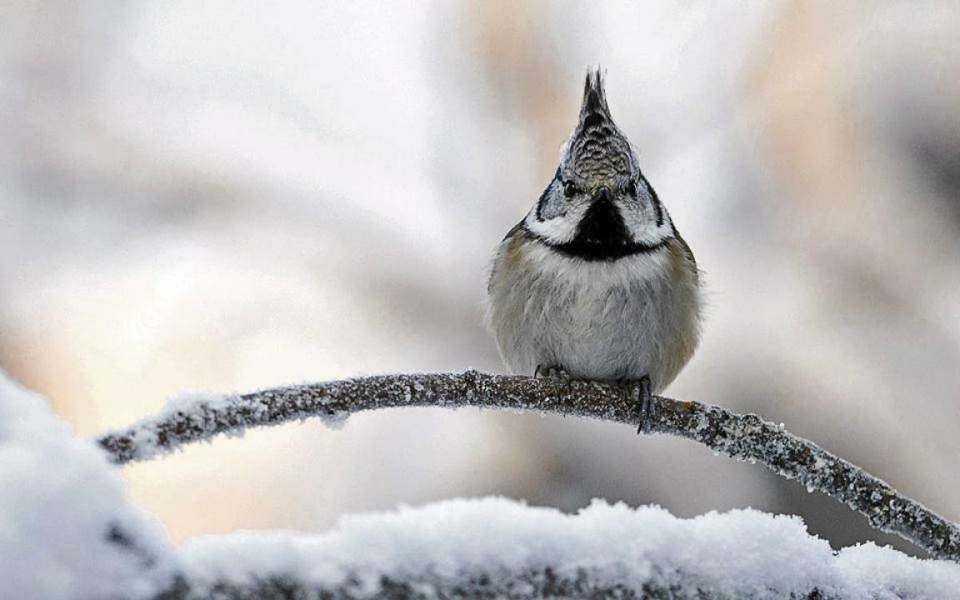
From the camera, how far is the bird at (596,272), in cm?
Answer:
Maybe 42.1 centimetres.
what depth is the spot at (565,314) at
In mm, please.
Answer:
Roughly 422 millimetres.
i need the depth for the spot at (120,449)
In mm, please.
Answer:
I'd estimate 256 millimetres.
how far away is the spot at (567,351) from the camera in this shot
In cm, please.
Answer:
Depth: 42.6 centimetres.
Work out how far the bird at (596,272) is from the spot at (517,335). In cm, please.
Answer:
roughly 3.2 centimetres
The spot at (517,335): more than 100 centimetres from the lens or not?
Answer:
Nope.
